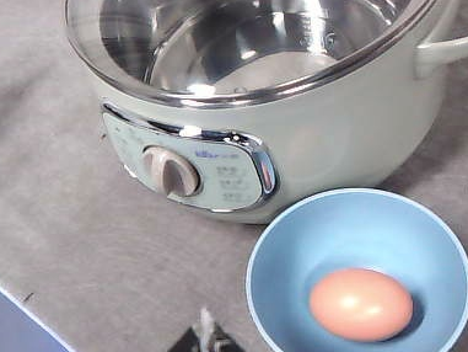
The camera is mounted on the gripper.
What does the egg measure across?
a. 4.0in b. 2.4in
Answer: b
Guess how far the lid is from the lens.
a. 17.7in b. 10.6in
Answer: a
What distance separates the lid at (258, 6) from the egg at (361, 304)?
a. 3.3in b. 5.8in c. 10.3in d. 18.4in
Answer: c
